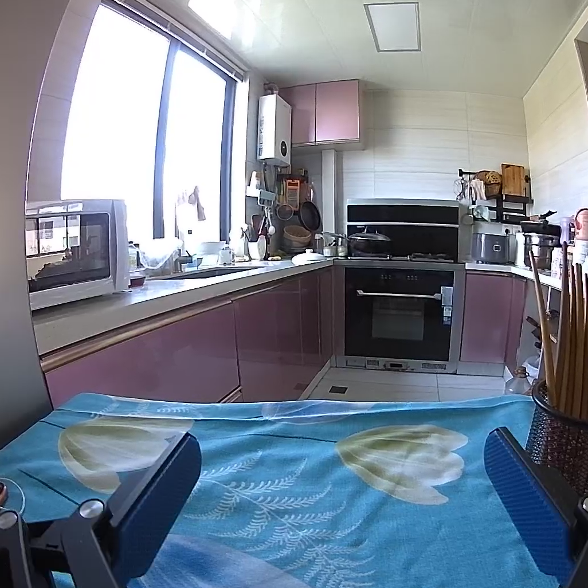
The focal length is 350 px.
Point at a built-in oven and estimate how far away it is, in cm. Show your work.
Pixel: (403, 310)
Endpoints: (342, 312), (462, 318)
Span in pixels = sqrt((462 - 342)^2 + (318 - 312)^2) = 120 px
Physical span ≈ 83.3 cm
Depth = focal length * physical span / span in pixels = 350 * 83.3 / 120 = 243.0 cm
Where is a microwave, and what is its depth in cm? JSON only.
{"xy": [75, 240], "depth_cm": 63.6}
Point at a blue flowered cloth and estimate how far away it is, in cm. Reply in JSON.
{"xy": [343, 548], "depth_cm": 20.8}
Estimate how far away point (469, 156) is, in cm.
250.6
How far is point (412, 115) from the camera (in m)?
2.501
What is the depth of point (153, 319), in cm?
74.9
